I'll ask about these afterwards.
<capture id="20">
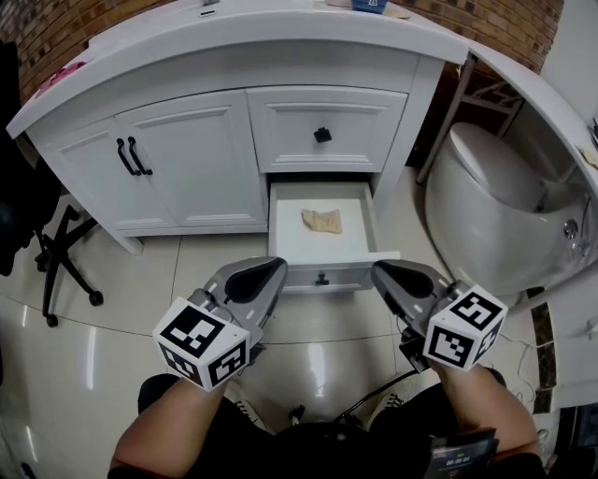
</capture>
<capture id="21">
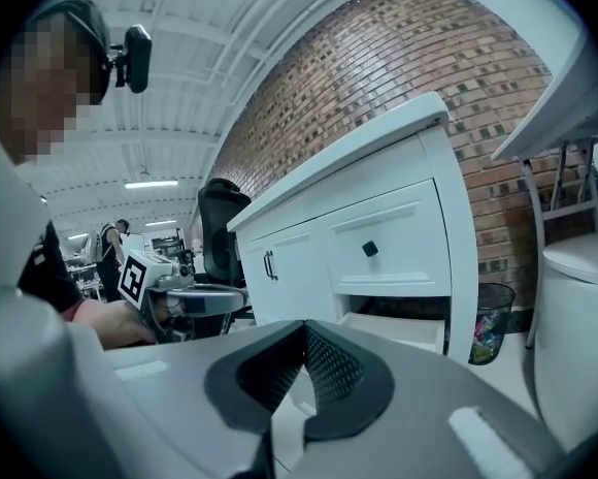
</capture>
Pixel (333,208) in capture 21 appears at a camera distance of 384 mm.
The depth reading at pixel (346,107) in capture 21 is 708 mm.
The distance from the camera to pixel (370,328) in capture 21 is 370 mm.
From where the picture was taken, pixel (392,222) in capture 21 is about 278 mm away.
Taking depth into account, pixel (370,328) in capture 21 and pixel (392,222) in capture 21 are 297 mm apart.
